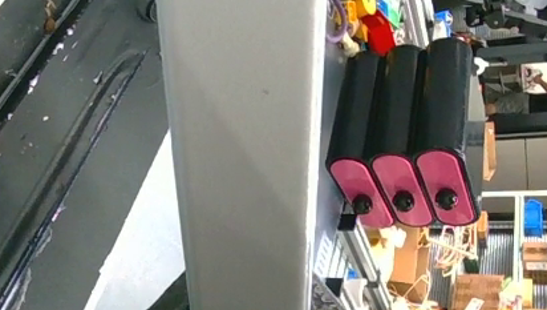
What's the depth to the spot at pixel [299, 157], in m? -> Roughly 0.082 meters.
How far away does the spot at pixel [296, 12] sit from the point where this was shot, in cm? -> Roughly 7.3 centimeters.
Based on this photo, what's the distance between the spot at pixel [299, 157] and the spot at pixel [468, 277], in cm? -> Roughly 420.3 centimeters.
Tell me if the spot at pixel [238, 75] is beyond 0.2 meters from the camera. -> Nope.
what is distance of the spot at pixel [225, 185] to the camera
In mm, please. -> Roughly 85 millimeters.
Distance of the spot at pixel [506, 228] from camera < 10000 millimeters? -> Yep.
